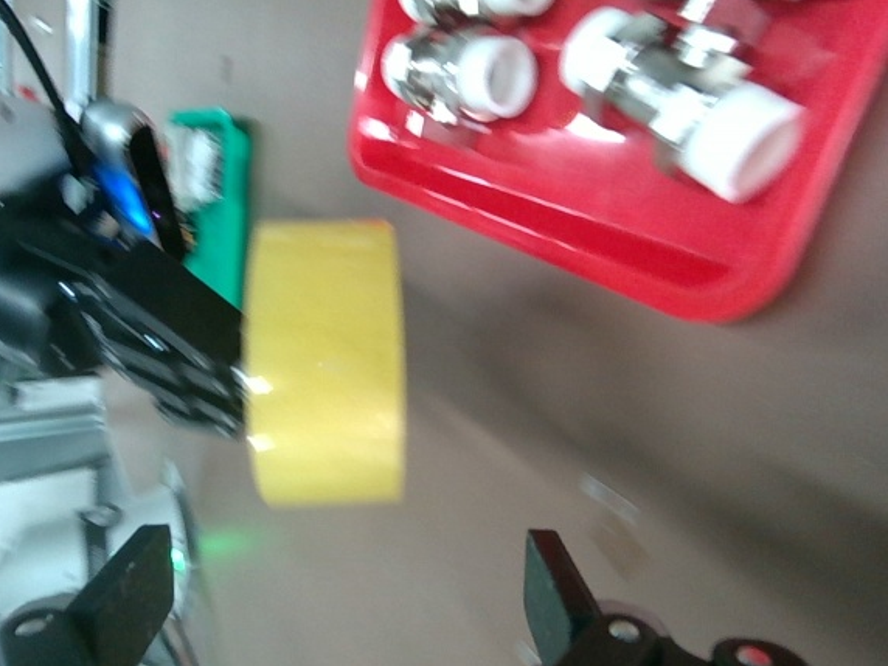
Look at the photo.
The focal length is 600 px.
The tape at 328,360 lies at roughly 20.4 cm from the camera.
The breadth of the tape at 328,360 is about 5.4 cm.
The longest side of the tape at 328,360 is approximately 10.6 cm.
